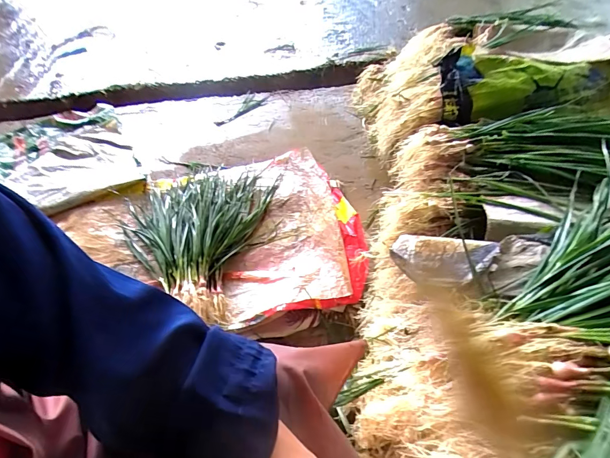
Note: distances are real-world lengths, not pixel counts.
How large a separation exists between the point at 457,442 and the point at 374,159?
1037 millimetres

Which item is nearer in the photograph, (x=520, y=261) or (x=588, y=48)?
(x=520, y=261)

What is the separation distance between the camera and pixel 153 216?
100.5cm

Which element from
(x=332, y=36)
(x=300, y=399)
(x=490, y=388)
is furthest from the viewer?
(x=332, y=36)

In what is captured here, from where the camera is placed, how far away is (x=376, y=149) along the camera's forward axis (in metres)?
1.26

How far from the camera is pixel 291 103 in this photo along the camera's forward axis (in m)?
1.50

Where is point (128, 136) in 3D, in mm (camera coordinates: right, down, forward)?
(-662, -347, 1313)

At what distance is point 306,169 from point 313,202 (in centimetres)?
13.3

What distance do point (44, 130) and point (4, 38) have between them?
93.1 cm

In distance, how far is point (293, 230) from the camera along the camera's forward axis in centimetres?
100.9

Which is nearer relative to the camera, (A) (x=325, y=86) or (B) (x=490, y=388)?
(B) (x=490, y=388)

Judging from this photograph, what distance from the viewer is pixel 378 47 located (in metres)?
2.05

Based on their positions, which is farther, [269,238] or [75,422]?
[269,238]

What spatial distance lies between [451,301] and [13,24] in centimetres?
252.3

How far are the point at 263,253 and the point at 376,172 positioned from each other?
52.7 cm

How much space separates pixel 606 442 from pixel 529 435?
0.189 feet

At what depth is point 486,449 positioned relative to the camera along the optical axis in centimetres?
34.3

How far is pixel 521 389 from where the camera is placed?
0.36 m

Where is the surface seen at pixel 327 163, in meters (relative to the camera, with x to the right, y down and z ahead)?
(0.081, -0.238, 1.275)

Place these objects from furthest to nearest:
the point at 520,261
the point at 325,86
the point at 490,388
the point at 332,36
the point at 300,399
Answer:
the point at 332,36 > the point at 325,86 > the point at 520,261 > the point at 490,388 > the point at 300,399

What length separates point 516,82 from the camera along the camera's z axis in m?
0.89

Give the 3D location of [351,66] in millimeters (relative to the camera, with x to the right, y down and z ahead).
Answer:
(237, -837, 1811)

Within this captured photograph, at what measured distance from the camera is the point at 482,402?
1.219 feet
